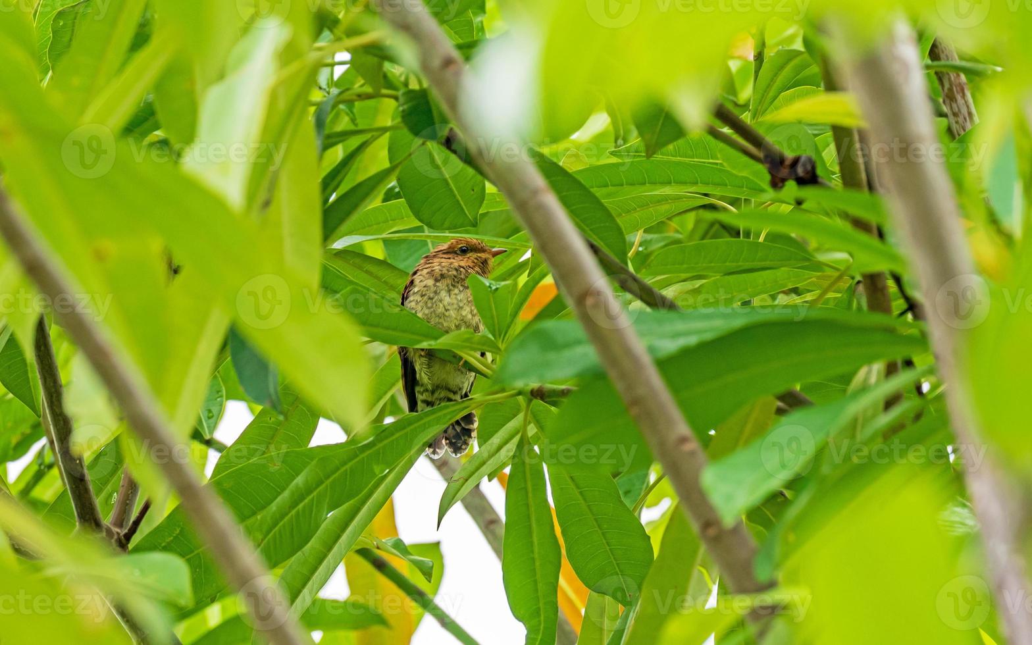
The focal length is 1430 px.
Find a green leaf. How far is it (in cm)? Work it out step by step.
Pixel: (652, 327)
Edge pixels: (501, 364), (890, 321)
Span in the image = sqrt((890 - 501)^2 + (364 - 321)^2) = 391 px
Real span ≈ 24.2 cm
Depth = focal length * real span / span in the image = 1430 * 24.2 / 391 = 88.5 cm
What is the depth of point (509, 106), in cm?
71.5
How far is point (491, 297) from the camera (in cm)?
137.0
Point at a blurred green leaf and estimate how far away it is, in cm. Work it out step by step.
Pixel: (786, 450)
Edge pixels: (712, 499), (917, 370)
Span in the image = sqrt((917 - 712)^2 + (499 - 370)^2) = 242 px
Real span ≈ 14.2 cm
Depth = focal length * real span / span in the image = 1430 * 14.2 / 242 = 83.9 cm
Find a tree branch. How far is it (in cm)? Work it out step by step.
Pixel: (64, 438)
Edge pixels: (39, 318), (91, 530)
Span in the image = sqrt((91 - 39)^2 + (530 - 318)^2) = 218 px
Real span ≈ 20.2 cm
Depth = focal length * real span / span in the image = 1430 * 20.2 / 218 = 132.5 cm
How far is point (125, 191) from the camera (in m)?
0.783
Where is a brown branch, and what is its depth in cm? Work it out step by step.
Pixel: (861, 224)
Edge pixels: (824, 57), (898, 401)
Span in the image = sqrt((898 - 824)^2 + (401 - 57)^2) = 352 px
Real span ≈ 25.5 cm
Depth = focal length * real span / span in the image = 1430 * 25.5 / 352 = 103.6 cm
